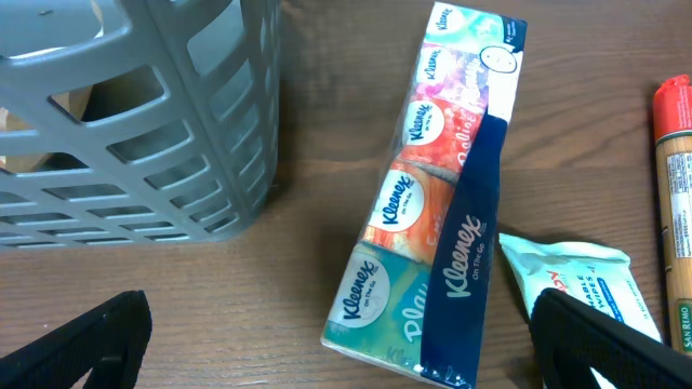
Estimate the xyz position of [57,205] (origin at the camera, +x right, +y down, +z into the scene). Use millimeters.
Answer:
(-106, 5, 129)

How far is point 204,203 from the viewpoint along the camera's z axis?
0.16 m

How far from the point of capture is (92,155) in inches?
3.88

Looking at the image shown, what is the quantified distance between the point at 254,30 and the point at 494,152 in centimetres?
15.5

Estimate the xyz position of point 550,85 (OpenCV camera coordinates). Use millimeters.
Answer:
(185, -95, 310)

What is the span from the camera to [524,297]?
202 millimetres

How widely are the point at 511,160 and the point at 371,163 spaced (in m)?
0.11

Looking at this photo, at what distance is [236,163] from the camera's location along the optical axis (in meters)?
0.15

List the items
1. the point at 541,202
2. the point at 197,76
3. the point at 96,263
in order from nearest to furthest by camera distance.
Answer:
the point at 197,76 → the point at 96,263 → the point at 541,202

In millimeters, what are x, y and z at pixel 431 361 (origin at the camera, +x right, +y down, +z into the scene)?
(41, 78, 161)

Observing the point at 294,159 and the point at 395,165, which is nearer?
the point at 395,165

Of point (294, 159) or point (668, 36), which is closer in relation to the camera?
point (294, 159)

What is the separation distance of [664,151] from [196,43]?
331 mm

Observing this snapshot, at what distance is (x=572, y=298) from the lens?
8.0 centimetres

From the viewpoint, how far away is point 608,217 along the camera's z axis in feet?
0.83

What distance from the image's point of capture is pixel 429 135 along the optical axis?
20.7 cm

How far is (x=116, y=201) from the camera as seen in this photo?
0.13 m

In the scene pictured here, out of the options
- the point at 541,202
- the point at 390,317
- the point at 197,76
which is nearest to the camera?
the point at 197,76

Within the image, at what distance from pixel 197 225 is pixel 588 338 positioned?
0.16 metres

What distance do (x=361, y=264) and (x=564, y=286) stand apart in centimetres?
11.4

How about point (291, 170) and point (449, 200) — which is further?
point (291, 170)

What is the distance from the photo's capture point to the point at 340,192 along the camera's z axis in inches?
10.21

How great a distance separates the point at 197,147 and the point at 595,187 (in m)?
0.28
